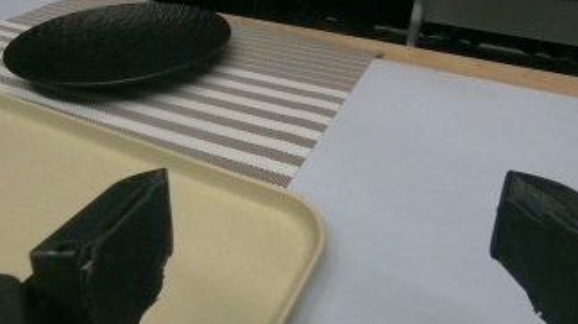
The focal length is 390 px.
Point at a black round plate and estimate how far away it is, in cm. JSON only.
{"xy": [120, 43], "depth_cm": 40.3}
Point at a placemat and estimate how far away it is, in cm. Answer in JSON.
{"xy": [242, 111], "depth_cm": 31.6}
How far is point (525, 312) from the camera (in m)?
0.18
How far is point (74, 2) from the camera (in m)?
0.53
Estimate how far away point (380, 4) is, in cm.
162.4
